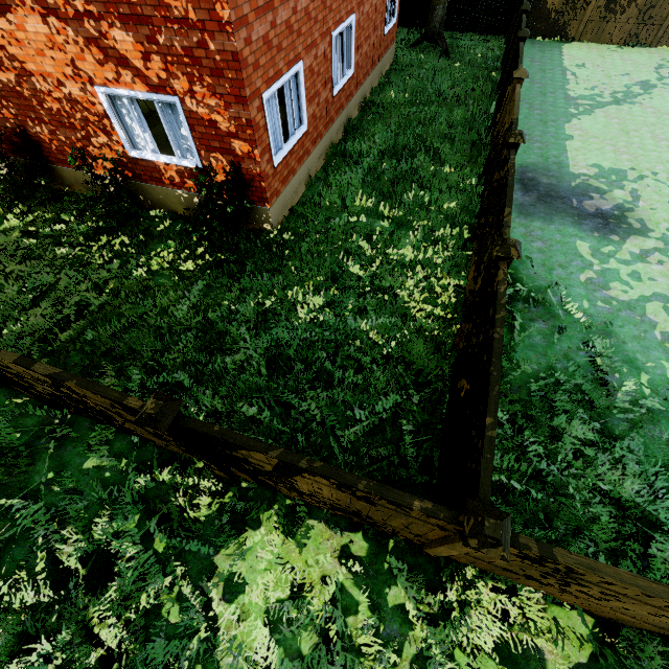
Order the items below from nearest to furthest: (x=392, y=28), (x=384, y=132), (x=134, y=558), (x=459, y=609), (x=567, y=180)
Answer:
1. (x=459, y=609)
2. (x=134, y=558)
3. (x=567, y=180)
4. (x=384, y=132)
5. (x=392, y=28)

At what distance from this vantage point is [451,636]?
3.92 metres

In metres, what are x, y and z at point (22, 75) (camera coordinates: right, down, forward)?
(-6.71, -5.56, 7.19)

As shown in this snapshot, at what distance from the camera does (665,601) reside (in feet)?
8.11

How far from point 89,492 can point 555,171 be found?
13.4 m

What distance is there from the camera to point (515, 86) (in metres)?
7.71

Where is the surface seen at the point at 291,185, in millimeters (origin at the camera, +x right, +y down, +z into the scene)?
(-1117, -3834, 8609)

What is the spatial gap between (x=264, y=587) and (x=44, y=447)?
4.25m

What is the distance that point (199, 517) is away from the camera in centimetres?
475

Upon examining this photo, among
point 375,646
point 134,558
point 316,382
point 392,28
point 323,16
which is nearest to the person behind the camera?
point 375,646

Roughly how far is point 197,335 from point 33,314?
11.2ft

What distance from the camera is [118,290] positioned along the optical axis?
24.4 ft

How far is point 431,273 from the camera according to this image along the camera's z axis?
24.3 feet

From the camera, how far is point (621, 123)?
37.8ft

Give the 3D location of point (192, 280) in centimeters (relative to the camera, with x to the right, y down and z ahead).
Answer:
(-318, -121, 752)

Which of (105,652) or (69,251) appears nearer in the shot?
(105,652)

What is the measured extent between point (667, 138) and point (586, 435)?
11.8 metres

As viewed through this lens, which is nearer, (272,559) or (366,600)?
(366,600)

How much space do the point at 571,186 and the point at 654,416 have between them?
6.89 m

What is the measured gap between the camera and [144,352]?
21.1ft

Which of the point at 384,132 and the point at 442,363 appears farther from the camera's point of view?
the point at 384,132

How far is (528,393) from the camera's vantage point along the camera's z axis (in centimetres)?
586

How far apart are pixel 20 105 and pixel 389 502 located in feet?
37.8
